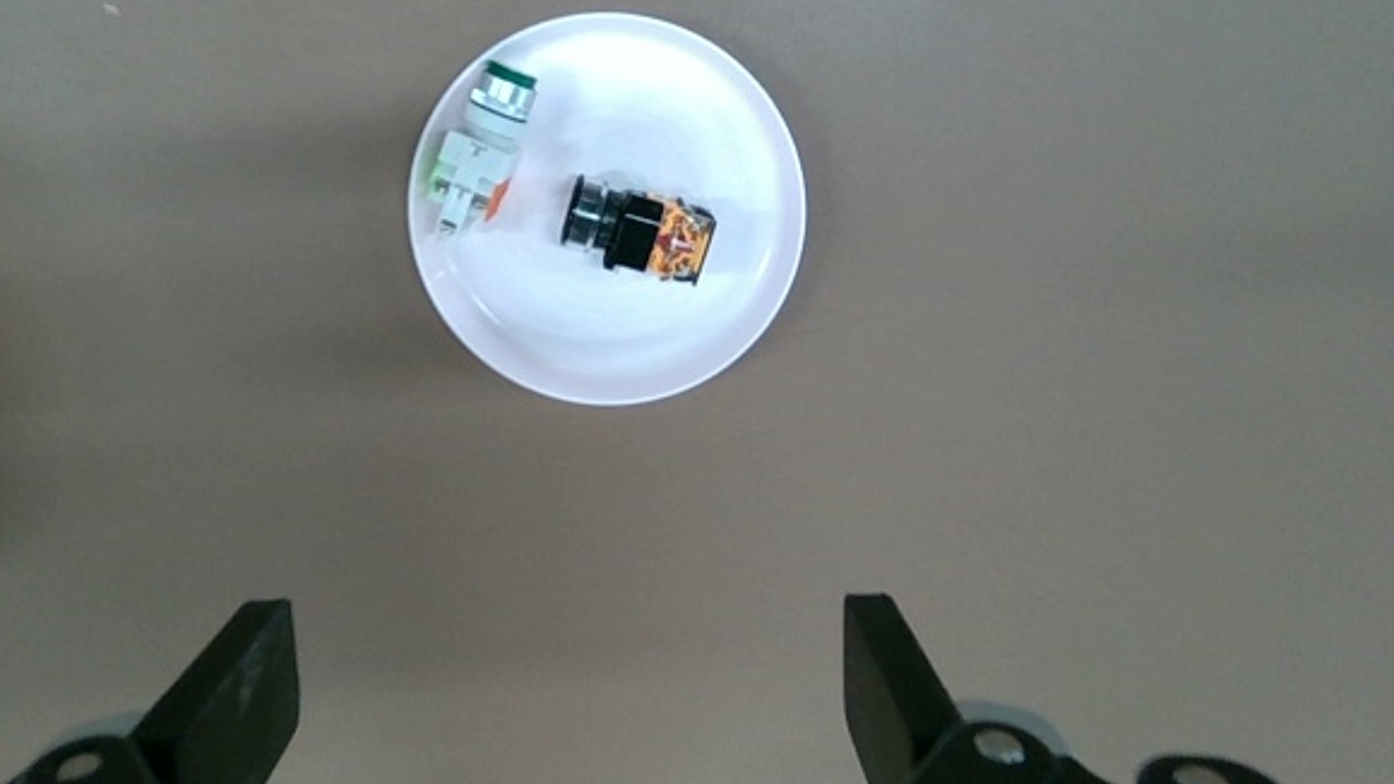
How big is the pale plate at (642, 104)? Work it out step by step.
Physical size ≈ 18.5 cm
Edges: (409, 209), (803, 209)
Apparent size = 803 - 409 = 394 px
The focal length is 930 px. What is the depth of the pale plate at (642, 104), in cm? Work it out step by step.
Depth = focal length · physical size / apparent size = 930 · 18.5 / 394 = 43.7 cm
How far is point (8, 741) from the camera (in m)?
0.532
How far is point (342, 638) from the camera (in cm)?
51.2
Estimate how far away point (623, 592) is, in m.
0.502
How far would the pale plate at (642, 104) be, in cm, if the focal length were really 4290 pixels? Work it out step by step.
Depth = focal length · physical size / apparent size = 4290 · 18.5 / 394 = 201.4 cm
